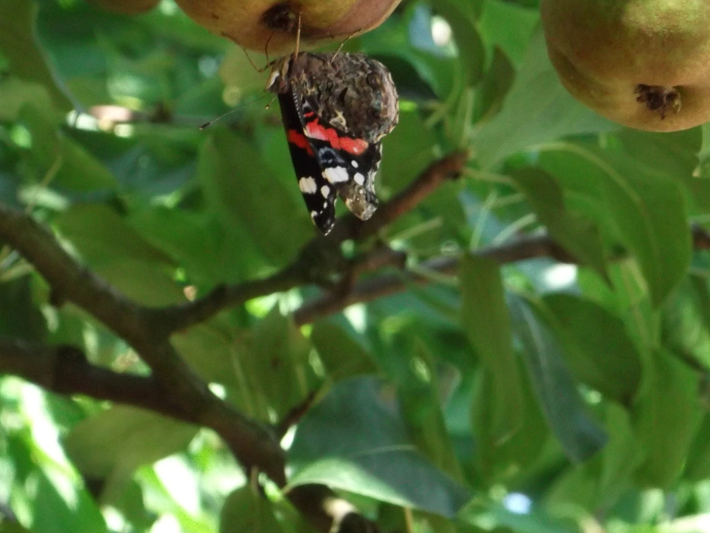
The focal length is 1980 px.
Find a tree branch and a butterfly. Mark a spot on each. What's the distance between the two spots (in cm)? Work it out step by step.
Tree branch: pixel (48, 265), depth ≈ 59.8 cm
Butterfly: pixel (335, 128), depth ≈ 44.4 cm
Difference across the image ≈ 9.9 cm
Depth difference = 59.8 - 44.4 = 15.4 cm
Straight-line distance = √(difference across the image² + depth difference²) = √(9.9² + 15.4²) = 18.3 cm
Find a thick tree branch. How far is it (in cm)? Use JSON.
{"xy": [20, 361], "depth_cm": 62.6}
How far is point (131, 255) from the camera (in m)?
0.67
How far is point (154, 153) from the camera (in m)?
0.80
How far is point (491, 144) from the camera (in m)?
0.59
